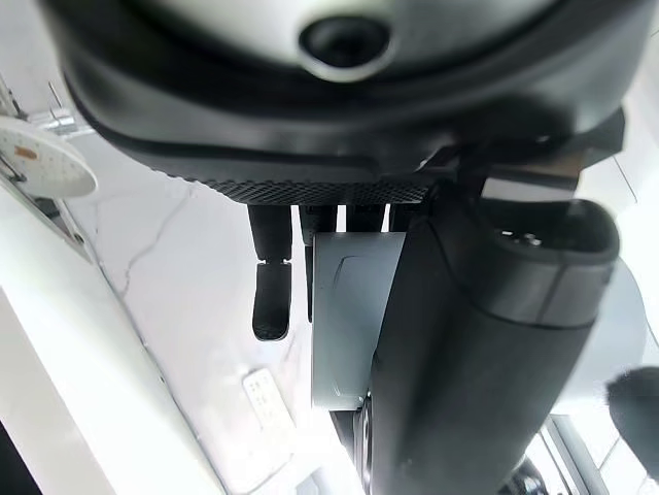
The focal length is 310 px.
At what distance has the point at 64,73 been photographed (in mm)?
48

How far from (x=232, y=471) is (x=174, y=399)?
202 mm

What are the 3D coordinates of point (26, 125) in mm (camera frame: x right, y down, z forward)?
(-408, -173, 394)

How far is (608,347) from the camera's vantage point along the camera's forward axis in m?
0.100

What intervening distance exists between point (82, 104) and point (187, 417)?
76.3cm

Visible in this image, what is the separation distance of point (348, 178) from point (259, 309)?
10.4 cm

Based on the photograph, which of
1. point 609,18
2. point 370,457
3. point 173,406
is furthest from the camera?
point 173,406

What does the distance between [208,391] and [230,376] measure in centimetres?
5.1

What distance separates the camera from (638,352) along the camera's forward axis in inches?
3.91

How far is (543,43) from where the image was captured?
4.1 centimetres

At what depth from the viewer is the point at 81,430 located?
0.224 meters

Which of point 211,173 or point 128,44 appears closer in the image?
point 128,44

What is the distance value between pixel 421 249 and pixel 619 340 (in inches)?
3.39

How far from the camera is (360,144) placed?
0.166 feet

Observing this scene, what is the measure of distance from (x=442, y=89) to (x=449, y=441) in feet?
0.214

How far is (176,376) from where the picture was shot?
0.666m

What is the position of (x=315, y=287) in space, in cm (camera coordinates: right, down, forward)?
(-1.0, 1.0, 11.1)

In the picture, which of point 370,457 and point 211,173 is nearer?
point 211,173

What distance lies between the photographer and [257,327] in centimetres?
14.5

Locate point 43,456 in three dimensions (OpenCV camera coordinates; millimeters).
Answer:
(-213, 139, 217)

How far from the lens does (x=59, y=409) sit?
22.2 centimetres

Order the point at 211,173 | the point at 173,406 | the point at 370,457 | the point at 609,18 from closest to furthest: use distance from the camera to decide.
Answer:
the point at 609,18
the point at 211,173
the point at 370,457
the point at 173,406

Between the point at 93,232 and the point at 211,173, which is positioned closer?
the point at 211,173
